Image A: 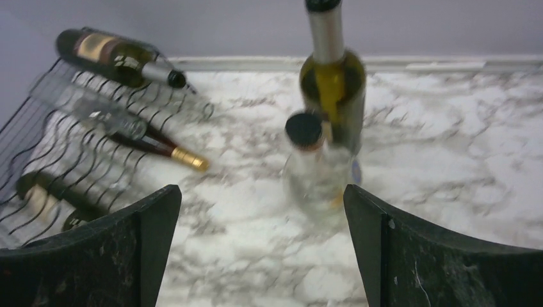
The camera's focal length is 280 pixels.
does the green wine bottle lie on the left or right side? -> left
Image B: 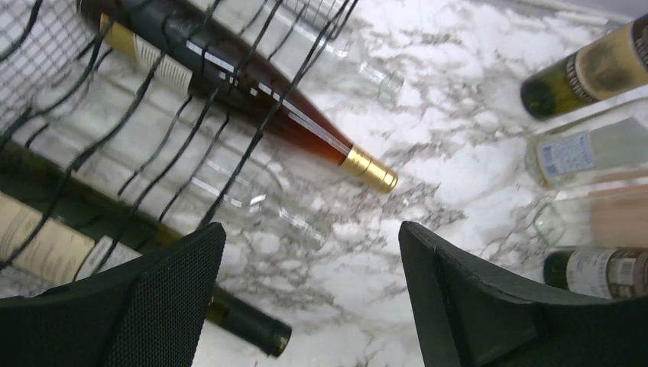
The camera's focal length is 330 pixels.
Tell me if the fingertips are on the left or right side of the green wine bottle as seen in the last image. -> left
